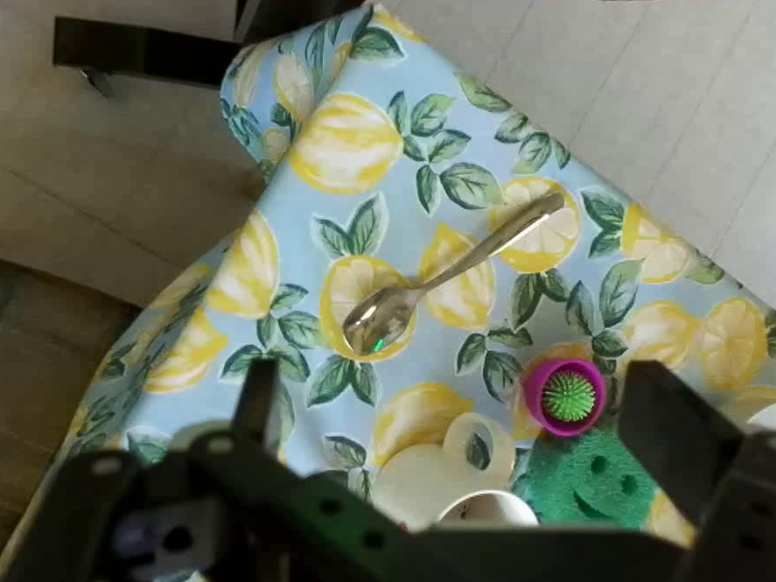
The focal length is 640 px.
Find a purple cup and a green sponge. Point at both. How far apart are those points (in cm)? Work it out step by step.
Purple cup: pixel (534, 396), depth ≈ 48.2 cm
Green sponge: pixel (573, 478), depth ≈ 48.1 cm
Gap across the image ≈ 6.8 cm
Depth gap = 48.2 - 48.1 = 0.1 cm
Distance = √(gap across the image² + depth gap²) = √(6.8² + 0.1²) = 6.8 cm
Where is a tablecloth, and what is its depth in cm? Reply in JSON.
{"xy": [419, 228], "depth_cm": 47.2}
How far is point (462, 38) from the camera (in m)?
1.26
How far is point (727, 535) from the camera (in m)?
0.09
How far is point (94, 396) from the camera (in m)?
0.61
